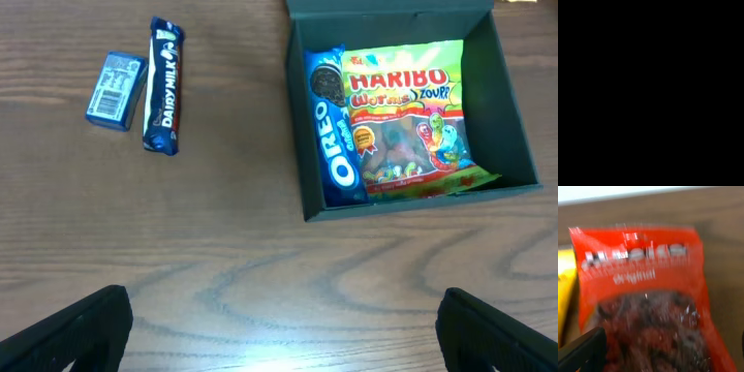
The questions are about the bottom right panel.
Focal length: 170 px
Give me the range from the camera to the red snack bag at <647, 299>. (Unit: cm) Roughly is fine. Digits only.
12
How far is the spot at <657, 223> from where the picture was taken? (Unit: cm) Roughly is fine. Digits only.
19
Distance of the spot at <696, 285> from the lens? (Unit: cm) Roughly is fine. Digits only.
12
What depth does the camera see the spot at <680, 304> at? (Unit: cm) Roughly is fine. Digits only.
11
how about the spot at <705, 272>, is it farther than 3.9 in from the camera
Yes
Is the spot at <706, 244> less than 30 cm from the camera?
Yes
